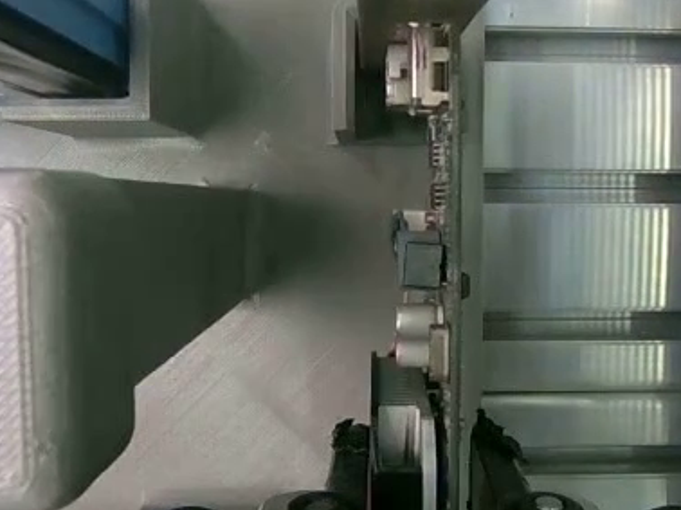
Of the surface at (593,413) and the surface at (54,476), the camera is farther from the surface at (593,413).
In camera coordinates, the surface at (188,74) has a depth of 17.9 cm.
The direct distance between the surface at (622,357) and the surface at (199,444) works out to 12.3 cm.
